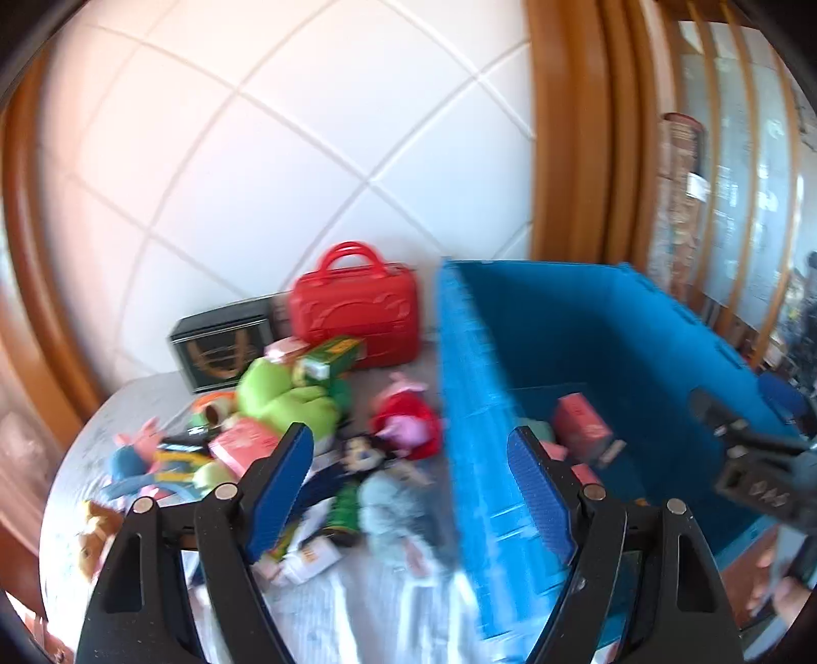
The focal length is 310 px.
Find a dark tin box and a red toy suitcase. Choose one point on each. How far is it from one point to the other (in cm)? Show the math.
Dark tin box: at (217, 344), depth ≈ 64.2 cm
Red toy suitcase: at (370, 303), depth ≈ 65.2 cm
Gap across the image ≈ 37.9 cm
Depth gap = 65.2 - 64.2 = 1.0 cm
Total distance = √(gap across the image² + depth gap²) = √(37.9² + 1.0²) = 37.9 cm
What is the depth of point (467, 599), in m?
0.31
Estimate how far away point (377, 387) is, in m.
0.69
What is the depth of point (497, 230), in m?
0.82
